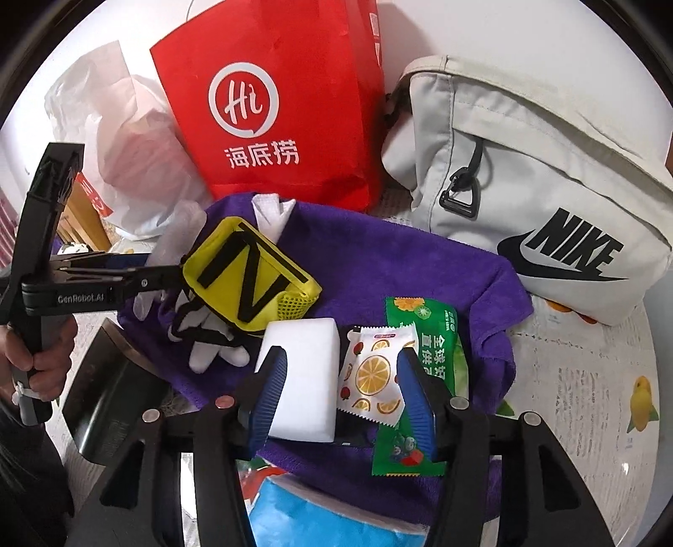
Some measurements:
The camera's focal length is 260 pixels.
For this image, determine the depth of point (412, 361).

roughly 10.4 cm

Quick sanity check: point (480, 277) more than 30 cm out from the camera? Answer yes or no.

no

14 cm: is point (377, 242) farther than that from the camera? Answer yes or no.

yes

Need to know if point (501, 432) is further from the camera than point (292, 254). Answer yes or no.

no

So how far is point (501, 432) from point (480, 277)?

roughly 15.5 cm

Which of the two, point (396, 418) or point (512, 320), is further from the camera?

point (512, 320)

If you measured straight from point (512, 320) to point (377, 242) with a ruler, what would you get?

roughly 13.6 cm

